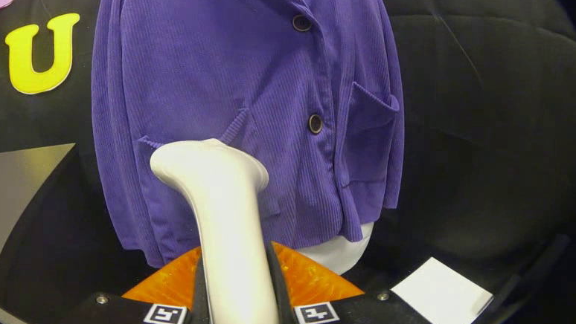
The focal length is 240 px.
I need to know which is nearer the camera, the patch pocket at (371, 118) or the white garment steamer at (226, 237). white garment steamer
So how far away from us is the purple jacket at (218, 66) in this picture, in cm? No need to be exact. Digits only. 21
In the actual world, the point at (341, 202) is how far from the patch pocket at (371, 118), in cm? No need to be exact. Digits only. 12
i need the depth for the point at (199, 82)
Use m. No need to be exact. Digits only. 0.21
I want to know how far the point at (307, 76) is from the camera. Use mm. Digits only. 241
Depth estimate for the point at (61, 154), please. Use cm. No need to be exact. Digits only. 21
